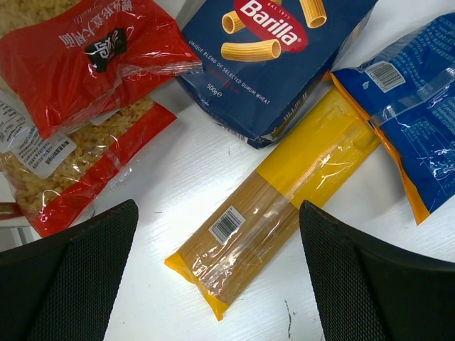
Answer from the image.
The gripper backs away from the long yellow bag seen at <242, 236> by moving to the left.
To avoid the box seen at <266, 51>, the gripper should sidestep left.
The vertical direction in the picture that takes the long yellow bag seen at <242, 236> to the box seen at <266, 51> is up.
